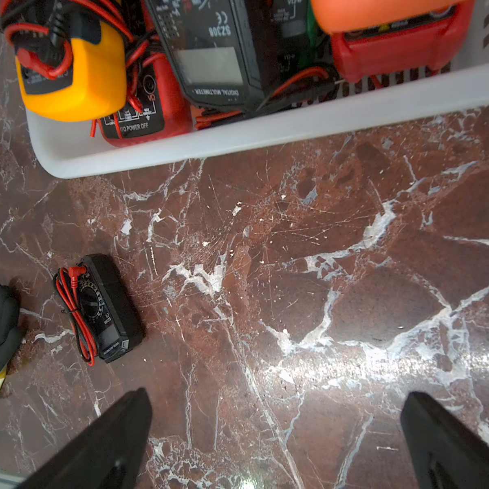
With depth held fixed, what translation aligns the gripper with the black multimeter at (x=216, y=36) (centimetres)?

To center the black multimeter at (x=216, y=36) on the tool axis, the gripper moves 3.1 cm left and 11.4 cm up.

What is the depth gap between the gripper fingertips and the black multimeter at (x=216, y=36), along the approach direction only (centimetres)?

Along the tool axis, the black multimeter at (x=216, y=36) sits beyond the tool tip by 10.6 cm.

